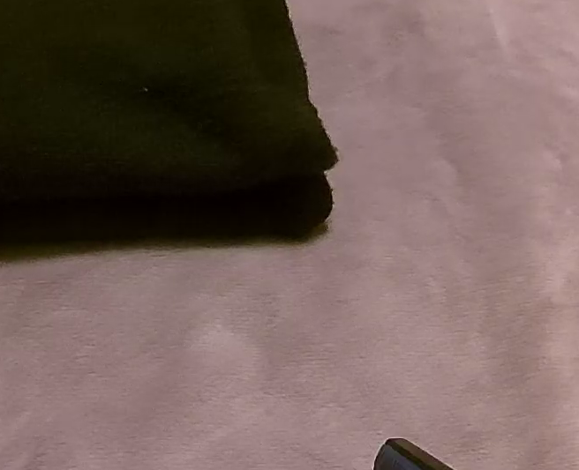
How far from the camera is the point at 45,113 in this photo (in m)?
0.262

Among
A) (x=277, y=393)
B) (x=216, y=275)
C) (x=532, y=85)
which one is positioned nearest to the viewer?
(x=277, y=393)

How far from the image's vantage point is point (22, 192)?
25.9 centimetres

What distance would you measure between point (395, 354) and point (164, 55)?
0.164m

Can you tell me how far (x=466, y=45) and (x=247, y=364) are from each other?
274mm

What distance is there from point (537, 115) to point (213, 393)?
262 mm

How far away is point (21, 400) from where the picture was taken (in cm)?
23.7

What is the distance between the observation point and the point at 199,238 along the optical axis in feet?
0.969

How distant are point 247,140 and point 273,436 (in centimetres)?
12.0

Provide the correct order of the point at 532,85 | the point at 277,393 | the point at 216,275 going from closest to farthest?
1. the point at 277,393
2. the point at 216,275
3. the point at 532,85

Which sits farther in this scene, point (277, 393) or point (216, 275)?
point (216, 275)

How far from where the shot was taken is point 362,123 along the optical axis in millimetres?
357

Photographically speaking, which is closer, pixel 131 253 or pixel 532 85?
pixel 131 253

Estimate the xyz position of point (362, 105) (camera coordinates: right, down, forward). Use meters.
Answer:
(0.042, -0.073, 0.366)

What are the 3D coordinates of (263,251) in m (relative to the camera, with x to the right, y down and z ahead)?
(-0.012, 0.007, 0.295)

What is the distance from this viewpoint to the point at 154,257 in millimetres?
286

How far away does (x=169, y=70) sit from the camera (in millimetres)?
280

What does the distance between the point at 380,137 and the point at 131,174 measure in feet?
0.479

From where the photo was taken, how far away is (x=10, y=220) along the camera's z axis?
288 millimetres

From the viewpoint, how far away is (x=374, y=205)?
321 mm

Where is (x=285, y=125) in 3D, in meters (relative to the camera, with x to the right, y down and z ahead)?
(-0.001, -0.046, 0.276)

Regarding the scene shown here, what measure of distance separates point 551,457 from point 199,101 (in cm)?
21.0

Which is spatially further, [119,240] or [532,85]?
[532,85]
